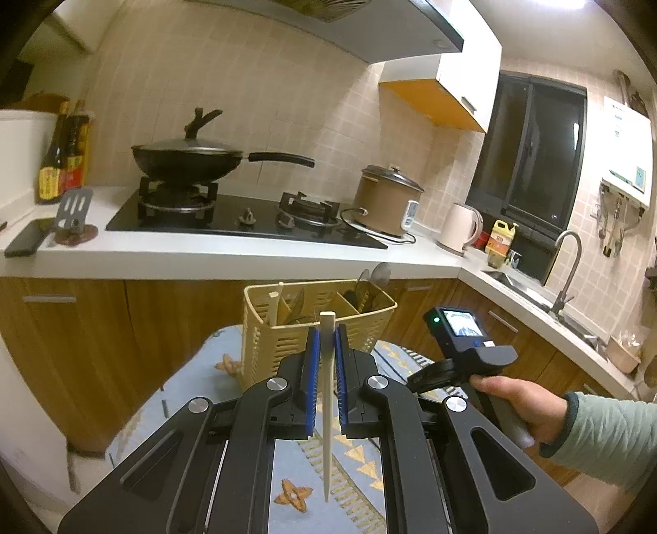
depth to the surface at [403, 220] (mm) ... 941
range to the surface at [452, 84] (mm) ... 756
the surface at [395, 324] distance from viewpoint (mm) ... 848
depth of the surface at [375, 300] (mm) ... 348
the surface at [397, 137]–the surface at [352, 142] distance (mm) ... 299
range the surface at [403, 220] to the surface at [375, 300] (mm) ... 679
the surface at [434, 92] z distance from camera (mm) ... 836
